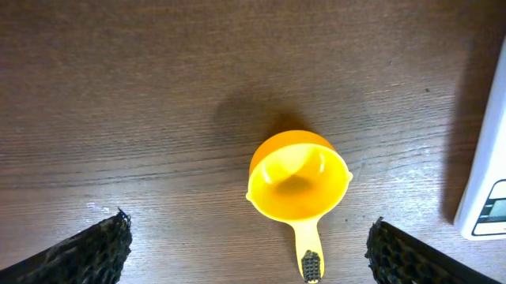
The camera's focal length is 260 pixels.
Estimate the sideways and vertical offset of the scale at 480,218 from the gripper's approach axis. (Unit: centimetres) 17 to the right and 6 down
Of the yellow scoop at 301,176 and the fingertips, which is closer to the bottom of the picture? the fingertips
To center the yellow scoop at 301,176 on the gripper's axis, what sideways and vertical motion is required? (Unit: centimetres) 4 to the right and 4 down
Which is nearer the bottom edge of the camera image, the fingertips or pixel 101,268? pixel 101,268
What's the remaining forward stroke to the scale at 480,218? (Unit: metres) 0.08
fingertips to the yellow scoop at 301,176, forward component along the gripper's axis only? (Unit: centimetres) 9
